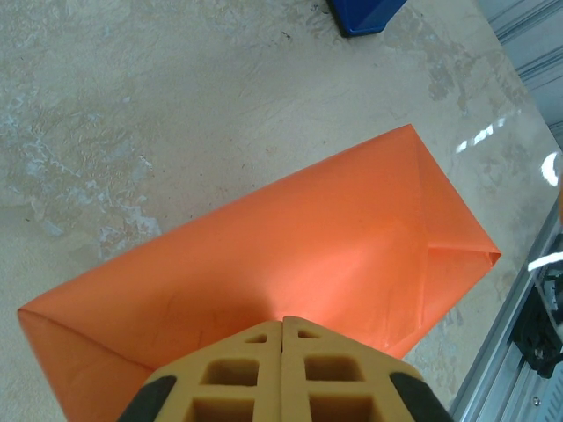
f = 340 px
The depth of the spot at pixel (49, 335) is 75 millimeters.
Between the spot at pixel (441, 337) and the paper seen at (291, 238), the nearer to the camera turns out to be the paper seen at (291, 238).
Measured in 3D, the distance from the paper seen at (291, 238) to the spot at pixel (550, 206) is 546 millimeters.
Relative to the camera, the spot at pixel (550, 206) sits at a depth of 487 millimeters.
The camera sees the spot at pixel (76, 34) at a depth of 232 millimeters.
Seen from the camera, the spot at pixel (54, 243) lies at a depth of 203 millimeters.
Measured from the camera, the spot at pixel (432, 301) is 121 millimeters away.
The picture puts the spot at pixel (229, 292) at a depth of 92 millimeters.
